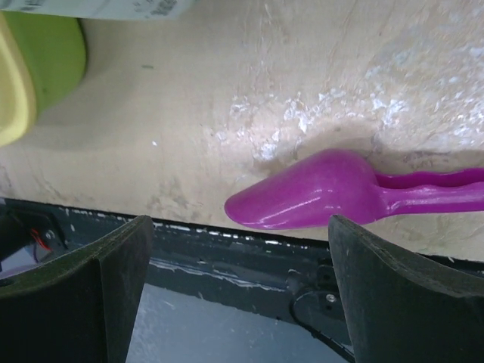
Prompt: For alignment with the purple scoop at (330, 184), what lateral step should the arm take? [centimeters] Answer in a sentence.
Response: For the fingers to line up with the purple scoop at (330, 184), the hand should shift 5.8 cm right.

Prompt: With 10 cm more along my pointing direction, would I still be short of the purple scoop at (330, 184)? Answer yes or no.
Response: No

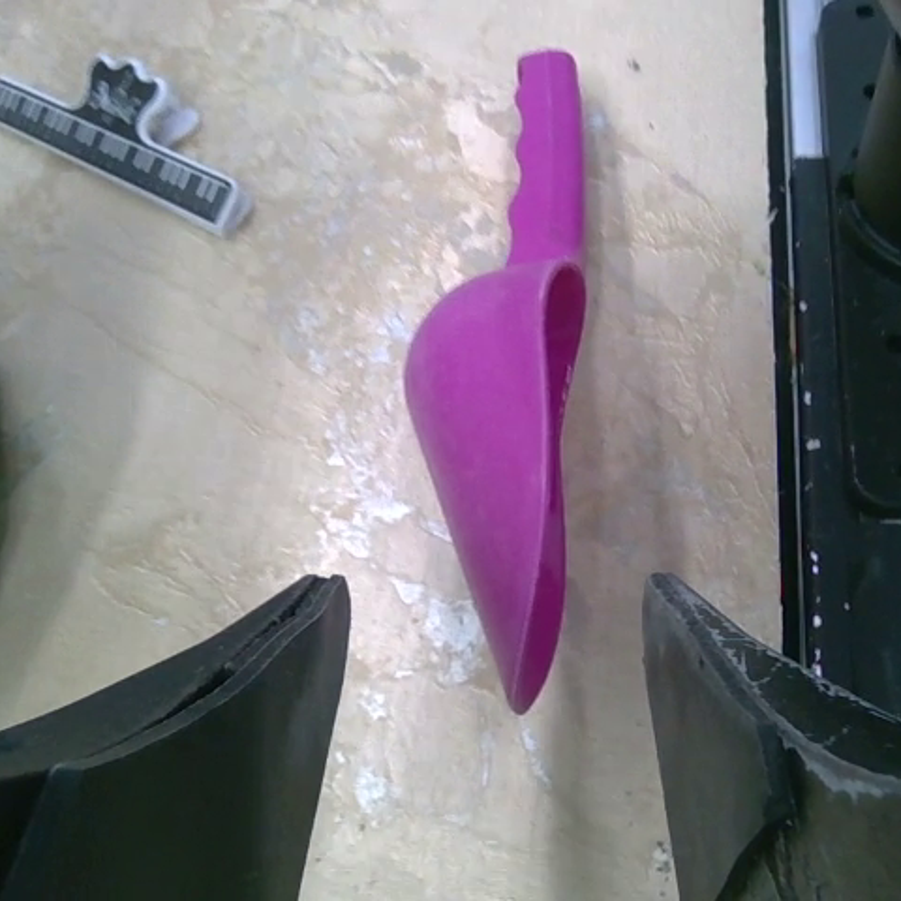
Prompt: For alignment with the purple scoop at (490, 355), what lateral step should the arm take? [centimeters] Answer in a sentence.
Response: For the fingers to line up with the purple scoop at (490, 355), the hand should shift 0.2 cm left.

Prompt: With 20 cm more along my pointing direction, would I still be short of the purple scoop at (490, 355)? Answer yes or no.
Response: No

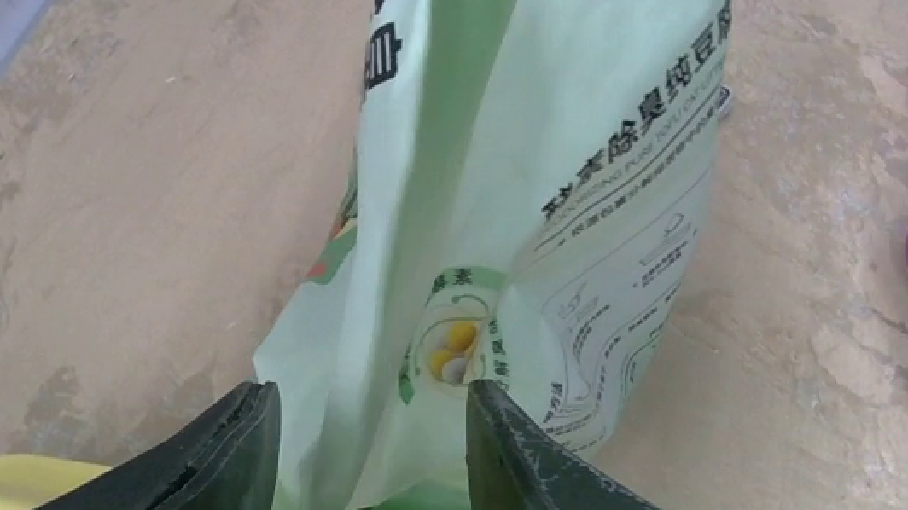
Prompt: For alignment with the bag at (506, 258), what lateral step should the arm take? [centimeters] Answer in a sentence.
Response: For the fingers to line up with the bag at (506, 258), the hand should shift 3.5 cm right.

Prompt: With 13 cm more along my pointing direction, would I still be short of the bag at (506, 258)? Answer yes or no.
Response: No

